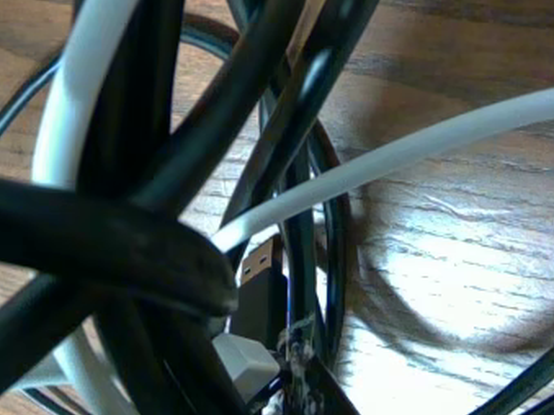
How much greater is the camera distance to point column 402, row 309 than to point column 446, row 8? 27 millimeters
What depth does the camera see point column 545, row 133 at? 111 millimeters
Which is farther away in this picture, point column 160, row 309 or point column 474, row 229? Point column 474, row 229
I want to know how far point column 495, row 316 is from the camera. 128 millimeters
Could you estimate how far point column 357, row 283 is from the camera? 138 millimeters
